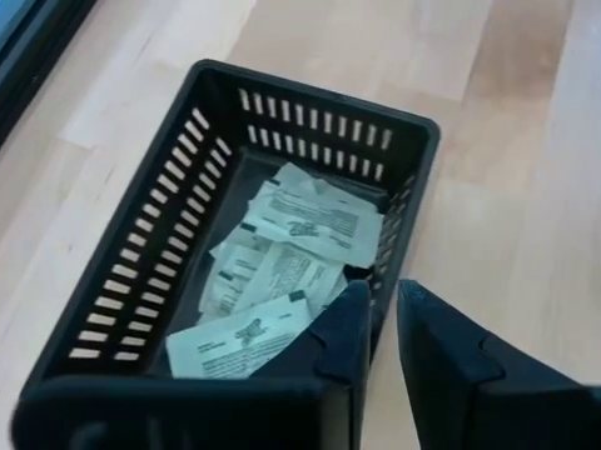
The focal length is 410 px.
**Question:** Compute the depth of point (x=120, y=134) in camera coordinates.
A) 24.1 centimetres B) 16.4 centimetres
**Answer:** A

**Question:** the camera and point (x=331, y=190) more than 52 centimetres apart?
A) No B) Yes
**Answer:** A

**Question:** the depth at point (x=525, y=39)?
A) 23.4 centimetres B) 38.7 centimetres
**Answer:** A

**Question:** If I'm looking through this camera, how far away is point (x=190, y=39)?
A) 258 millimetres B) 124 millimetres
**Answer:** A

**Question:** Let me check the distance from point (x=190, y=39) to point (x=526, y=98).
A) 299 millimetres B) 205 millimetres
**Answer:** B

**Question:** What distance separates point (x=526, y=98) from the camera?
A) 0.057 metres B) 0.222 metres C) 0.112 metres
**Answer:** B

